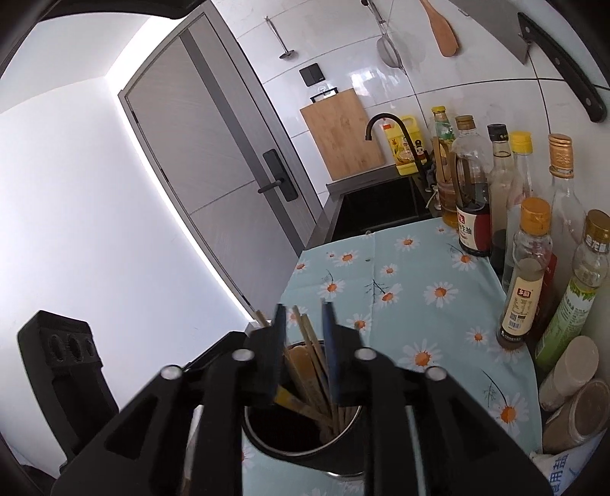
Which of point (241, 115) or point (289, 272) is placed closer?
point (241, 115)

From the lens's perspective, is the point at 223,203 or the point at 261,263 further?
the point at 261,263

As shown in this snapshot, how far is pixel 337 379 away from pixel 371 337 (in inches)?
12.29

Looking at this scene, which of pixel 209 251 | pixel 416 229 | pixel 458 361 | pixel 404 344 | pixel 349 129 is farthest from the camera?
pixel 209 251

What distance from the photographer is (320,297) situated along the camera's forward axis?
1.639 feet

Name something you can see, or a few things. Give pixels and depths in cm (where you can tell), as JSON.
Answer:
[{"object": "dark utensil cup", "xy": [289, 438]}, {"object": "daisy tablecloth", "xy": [438, 275], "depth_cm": 38.6}]

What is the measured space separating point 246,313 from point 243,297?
0.192m

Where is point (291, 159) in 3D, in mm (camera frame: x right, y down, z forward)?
(-51, -451, 1065)

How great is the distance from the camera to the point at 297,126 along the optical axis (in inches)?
37.36

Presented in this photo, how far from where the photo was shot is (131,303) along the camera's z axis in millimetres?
1071

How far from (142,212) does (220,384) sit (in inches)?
61.12

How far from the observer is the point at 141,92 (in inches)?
37.64

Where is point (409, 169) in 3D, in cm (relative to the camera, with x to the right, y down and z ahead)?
(44.3, -34.4, 85.0)

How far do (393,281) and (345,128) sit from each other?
740mm

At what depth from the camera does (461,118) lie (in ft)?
0.889

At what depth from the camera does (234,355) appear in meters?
0.079

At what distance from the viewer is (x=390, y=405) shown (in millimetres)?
56

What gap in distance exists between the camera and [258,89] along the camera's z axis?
2.884ft
